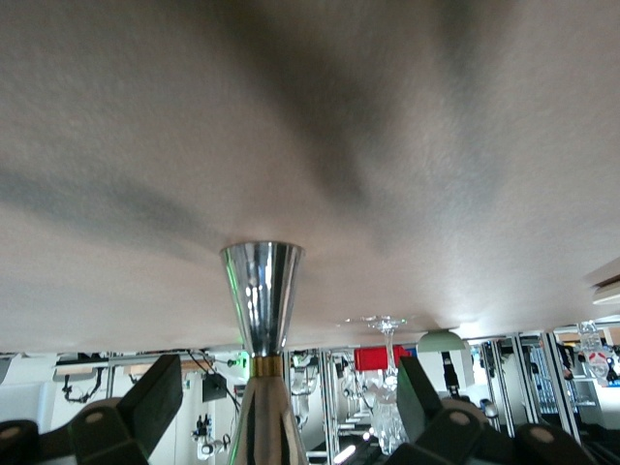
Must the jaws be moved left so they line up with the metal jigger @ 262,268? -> Yes.
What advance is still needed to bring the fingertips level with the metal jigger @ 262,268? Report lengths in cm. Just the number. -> 0.9
